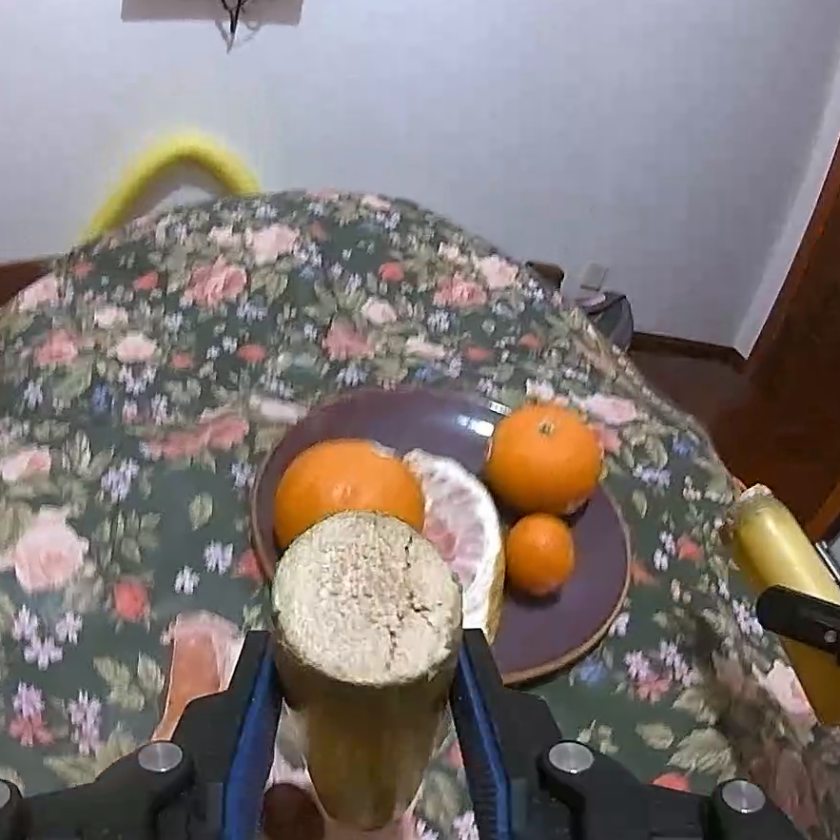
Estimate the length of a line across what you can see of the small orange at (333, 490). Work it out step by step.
True size ≈ 6.1 cm
Endpoints: (274, 499), (416, 479)
Size in the image = √((416 - 274)² + (499 - 479)²) = 143 px
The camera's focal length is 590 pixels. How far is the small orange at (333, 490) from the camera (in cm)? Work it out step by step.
Depth = focal length × true size / size in the image = 590 × 6.1 / 143 = 25.2 cm
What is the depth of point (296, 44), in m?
1.039
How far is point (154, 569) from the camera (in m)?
0.248
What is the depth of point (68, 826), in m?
0.062
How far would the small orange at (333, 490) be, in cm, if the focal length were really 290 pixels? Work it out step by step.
Depth = focal length × true size / size in the image = 290 × 6.1 / 143 = 12.4 cm
